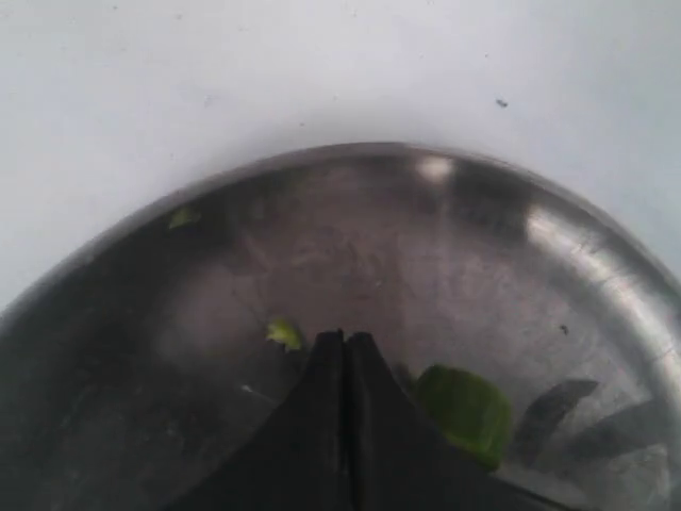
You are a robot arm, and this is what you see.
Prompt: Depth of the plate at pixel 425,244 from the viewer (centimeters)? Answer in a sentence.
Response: From where the picture was taken, the plate at pixel 425,244 is about 16.0 cm away.

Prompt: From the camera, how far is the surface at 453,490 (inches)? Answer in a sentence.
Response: Relative to the camera, the surface at 453,490 sits at a depth of 2.5 in.

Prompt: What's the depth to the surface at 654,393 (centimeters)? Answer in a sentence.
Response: The depth of the surface at 654,393 is 17.8 cm.

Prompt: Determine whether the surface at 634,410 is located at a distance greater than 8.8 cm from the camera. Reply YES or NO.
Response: YES

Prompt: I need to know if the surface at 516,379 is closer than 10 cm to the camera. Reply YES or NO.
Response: NO

